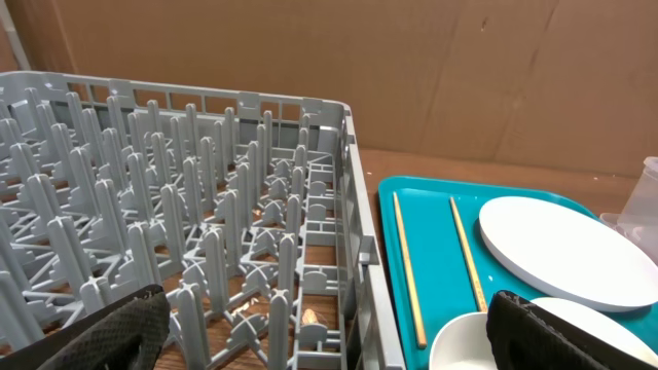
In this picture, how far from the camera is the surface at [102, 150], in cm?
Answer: ~41.3 cm.
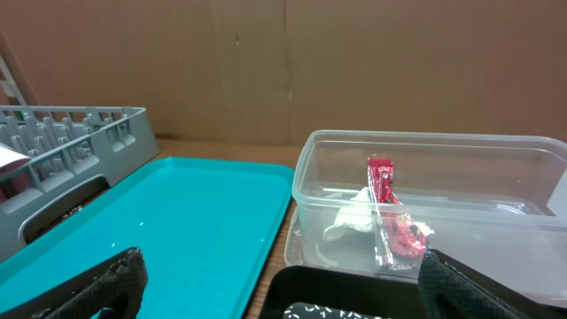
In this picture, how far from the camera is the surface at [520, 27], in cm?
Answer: ~44.8 cm.
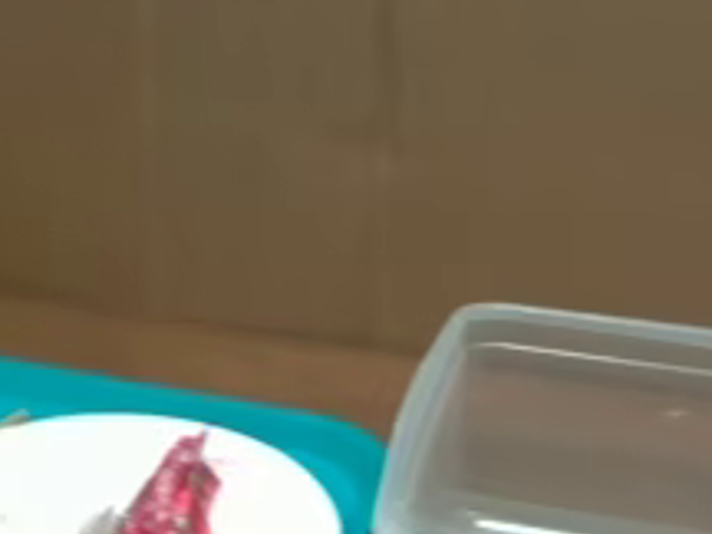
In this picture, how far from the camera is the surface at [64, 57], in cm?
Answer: ~63.7 cm.
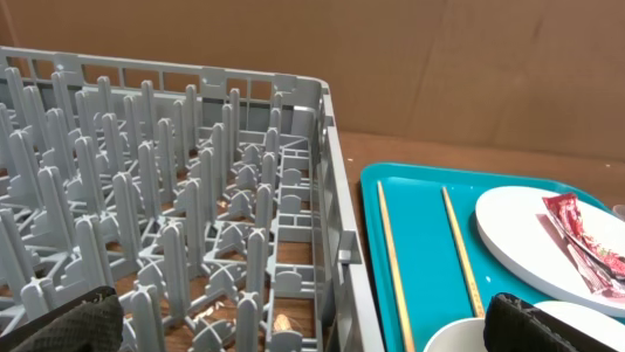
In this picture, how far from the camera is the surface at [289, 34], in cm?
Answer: ~54.4 cm.
